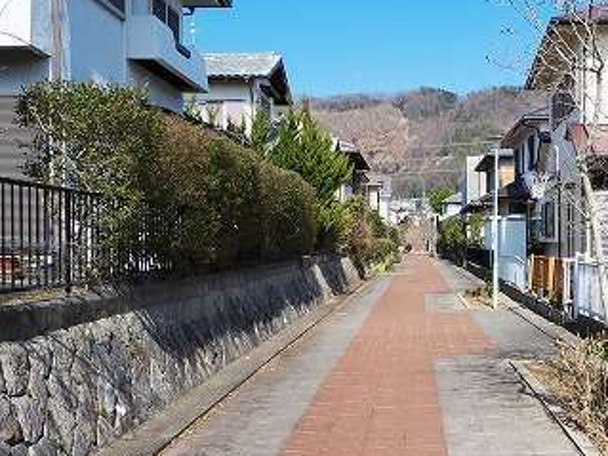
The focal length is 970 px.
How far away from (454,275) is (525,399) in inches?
1375

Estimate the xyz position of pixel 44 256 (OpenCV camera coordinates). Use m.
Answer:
(-2.23, 0.25, 8.73)

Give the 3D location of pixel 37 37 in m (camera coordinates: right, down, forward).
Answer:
(-3.94, -2.84, 15.04)

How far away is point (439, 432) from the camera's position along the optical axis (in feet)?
28.9

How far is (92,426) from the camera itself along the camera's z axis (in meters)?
8.41

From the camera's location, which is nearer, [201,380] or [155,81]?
[201,380]

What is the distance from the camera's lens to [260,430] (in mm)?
9359

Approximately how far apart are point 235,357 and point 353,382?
299cm

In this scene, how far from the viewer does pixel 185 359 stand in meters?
11.9

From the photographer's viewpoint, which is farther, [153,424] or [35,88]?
[35,88]

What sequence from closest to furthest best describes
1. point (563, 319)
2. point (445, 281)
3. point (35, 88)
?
point (35, 88)
point (563, 319)
point (445, 281)

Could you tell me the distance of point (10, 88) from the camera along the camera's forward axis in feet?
51.2

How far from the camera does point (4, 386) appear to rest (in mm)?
7027

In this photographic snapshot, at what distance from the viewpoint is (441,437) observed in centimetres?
857

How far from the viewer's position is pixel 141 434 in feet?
30.0

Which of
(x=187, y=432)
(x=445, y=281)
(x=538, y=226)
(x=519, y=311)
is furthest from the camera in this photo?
(x=445, y=281)

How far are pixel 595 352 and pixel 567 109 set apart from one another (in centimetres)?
1347

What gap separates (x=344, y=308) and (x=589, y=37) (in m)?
18.7

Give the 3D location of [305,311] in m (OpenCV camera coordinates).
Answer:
(0.06, 2.01, 23.27)

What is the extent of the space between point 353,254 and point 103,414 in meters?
30.6

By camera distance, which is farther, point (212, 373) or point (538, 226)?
point (538, 226)

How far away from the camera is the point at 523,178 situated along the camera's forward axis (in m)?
31.6

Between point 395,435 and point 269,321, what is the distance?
974cm
